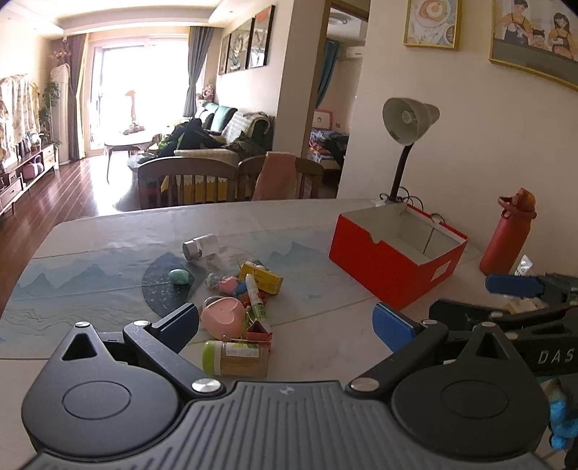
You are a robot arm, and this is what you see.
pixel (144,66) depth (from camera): 3437 millimetres.
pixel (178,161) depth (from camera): 1074 millimetres.
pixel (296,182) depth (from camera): 1378 millimetres.
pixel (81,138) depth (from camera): 3425 millimetres.
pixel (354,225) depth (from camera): 522 millimetres.
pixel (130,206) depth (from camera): 2354 millimetres.
